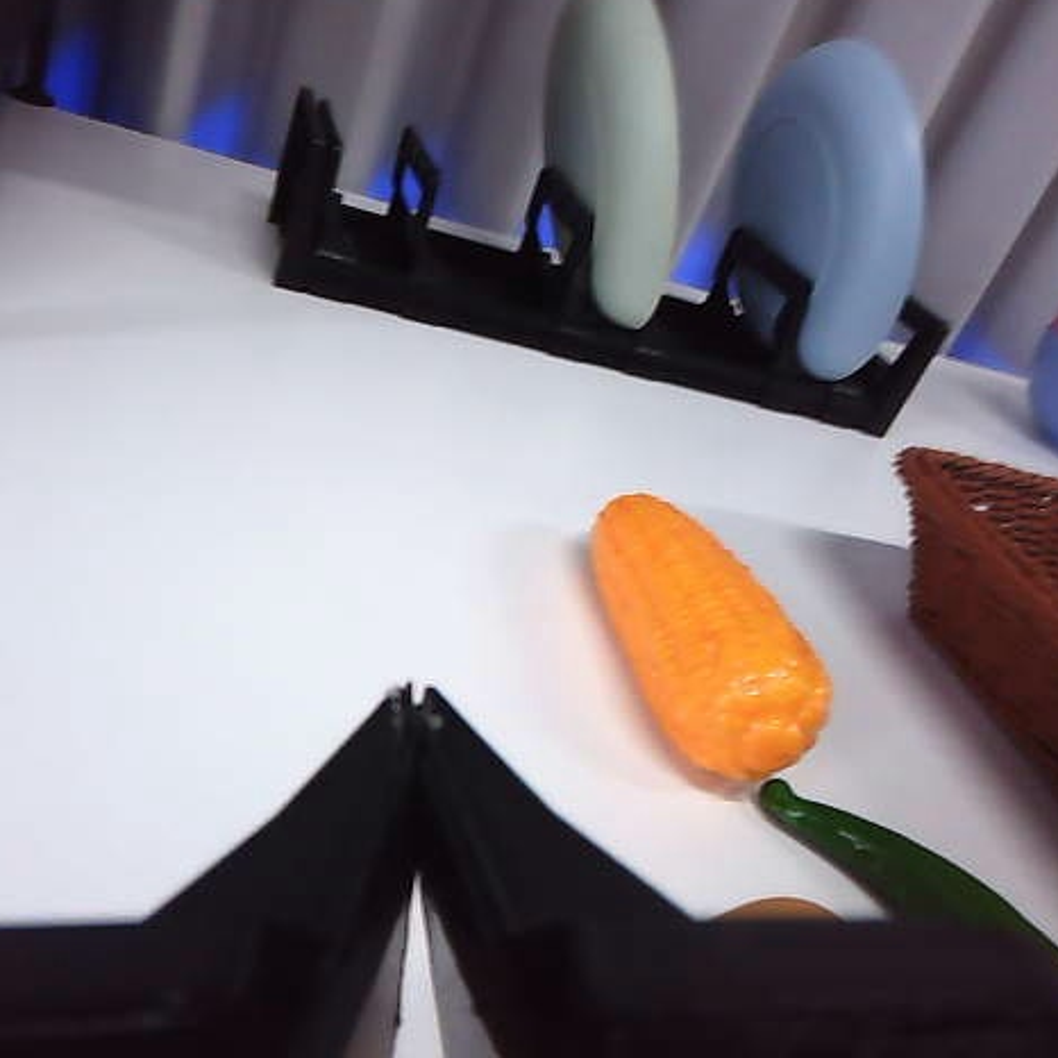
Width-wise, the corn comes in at 5.3 centimetres.
